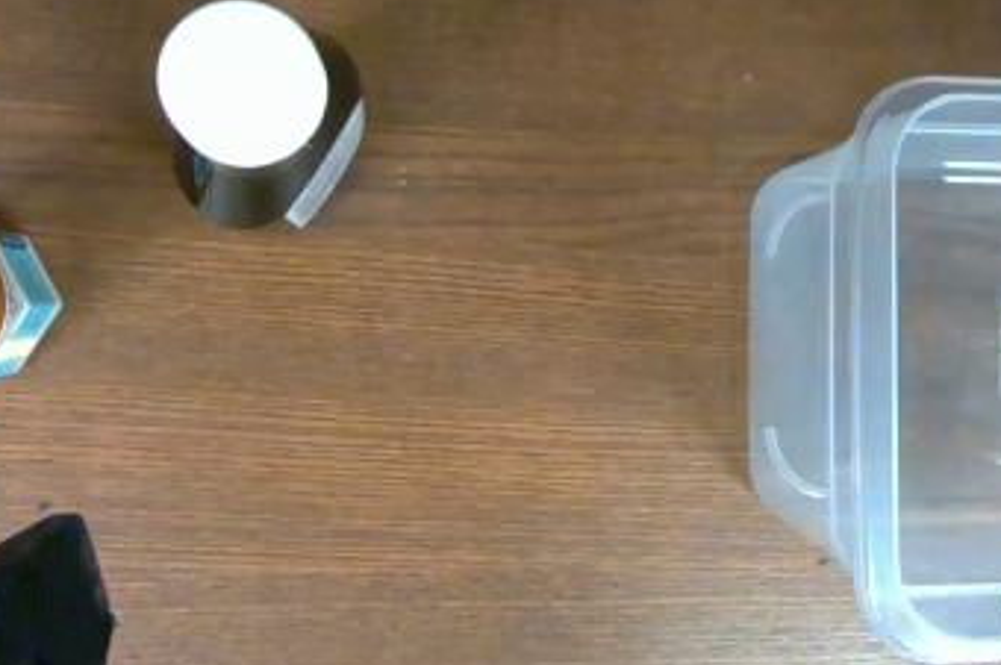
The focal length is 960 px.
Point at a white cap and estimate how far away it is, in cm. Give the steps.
Position in the image: (239, 63)
Opposite edges: (204, 6), (280, 158)
Apparent size = sqrt((280 - 204)^2 + (158 - 6)^2) = 170 px
Actual size: about 3.1 cm
Distance from the camera = focal length * actual size / apparent size = 960 * 3.1 / 170 = 17.5 cm
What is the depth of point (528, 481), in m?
0.293
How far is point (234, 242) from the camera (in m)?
0.281
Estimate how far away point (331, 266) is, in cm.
28.6
